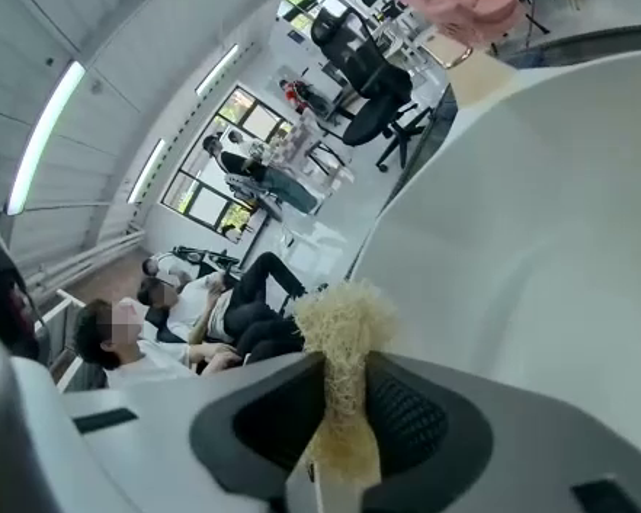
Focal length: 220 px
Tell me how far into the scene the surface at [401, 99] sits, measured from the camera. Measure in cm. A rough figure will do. 108
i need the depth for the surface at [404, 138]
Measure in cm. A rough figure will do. 140
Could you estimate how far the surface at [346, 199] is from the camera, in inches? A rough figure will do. 87
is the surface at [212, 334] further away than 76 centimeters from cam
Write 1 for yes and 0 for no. 1
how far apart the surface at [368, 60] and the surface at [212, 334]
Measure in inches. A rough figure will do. 85
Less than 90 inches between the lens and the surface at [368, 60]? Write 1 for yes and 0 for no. 1
